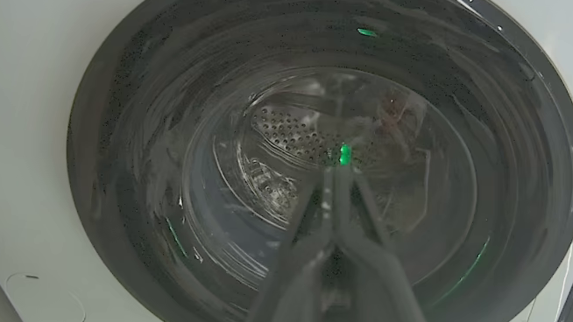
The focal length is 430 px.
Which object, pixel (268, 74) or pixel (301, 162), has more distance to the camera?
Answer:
Pixel (301, 162) is farther.
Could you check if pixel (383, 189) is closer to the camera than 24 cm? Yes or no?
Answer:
No.
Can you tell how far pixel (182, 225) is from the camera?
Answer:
Looks like 49.6 cm.
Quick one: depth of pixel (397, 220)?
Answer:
The depth is 49.8 cm.
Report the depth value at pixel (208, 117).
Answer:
Close to 43.4 cm.
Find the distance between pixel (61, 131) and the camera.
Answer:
That's 47.6 cm.
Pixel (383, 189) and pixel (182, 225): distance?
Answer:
Best guess: 22.8 cm.
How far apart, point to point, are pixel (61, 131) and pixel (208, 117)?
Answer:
Roughly 16.2 cm in a straight line.
